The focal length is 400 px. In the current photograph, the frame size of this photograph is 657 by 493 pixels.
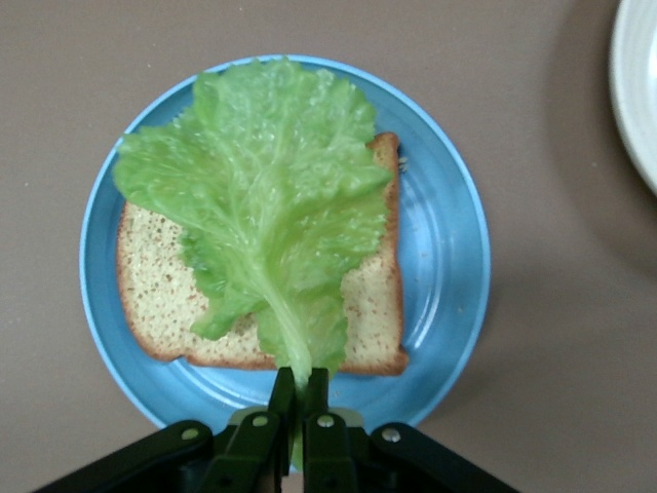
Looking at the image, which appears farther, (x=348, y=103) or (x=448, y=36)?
(x=448, y=36)

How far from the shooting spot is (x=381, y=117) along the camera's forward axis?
0.643 ft

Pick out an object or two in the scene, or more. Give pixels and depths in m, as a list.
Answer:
- brown bread slice [165,298]: 0.206 m

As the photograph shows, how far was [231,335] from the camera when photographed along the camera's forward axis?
8.09 inches

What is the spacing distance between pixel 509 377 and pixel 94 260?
0.225 meters

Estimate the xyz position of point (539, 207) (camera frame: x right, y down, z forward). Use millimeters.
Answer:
(108, -21, 204)

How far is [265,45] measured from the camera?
0.721 feet

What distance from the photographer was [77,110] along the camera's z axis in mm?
231

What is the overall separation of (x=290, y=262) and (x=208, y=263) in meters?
0.038

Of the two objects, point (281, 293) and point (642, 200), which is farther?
point (642, 200)

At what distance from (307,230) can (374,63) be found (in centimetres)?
11.0

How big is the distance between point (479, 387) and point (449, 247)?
7.8 centimetres

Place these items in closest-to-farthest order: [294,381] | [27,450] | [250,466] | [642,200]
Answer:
[250,466]
[294,381]
[642,200]
[27,450]

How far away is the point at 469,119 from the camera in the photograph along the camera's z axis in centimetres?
20.8

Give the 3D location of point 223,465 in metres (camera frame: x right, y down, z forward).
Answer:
(-0.025, 0.051, 0.092)

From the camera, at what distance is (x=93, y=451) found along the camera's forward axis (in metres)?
0.233

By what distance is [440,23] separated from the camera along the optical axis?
8.23 inches

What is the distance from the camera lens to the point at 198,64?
224 millimetres
